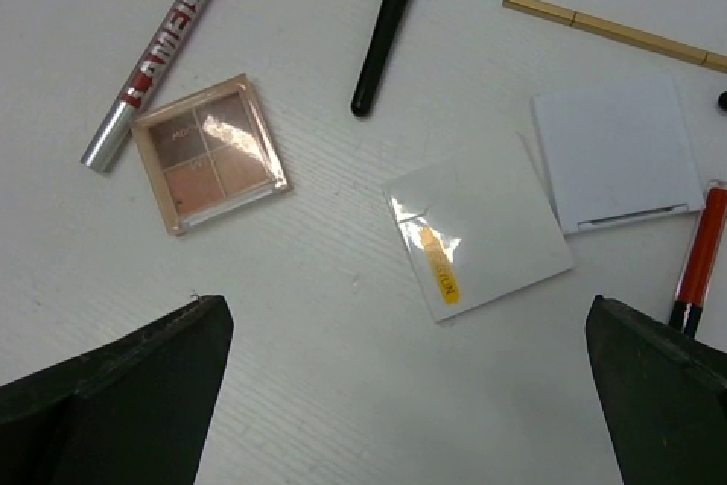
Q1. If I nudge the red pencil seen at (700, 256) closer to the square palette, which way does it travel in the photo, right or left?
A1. Left.

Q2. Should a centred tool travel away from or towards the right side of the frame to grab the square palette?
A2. Away from.

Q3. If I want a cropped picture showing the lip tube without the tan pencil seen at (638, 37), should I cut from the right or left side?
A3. Right.

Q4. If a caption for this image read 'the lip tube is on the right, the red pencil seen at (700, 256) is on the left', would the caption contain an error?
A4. Yes.

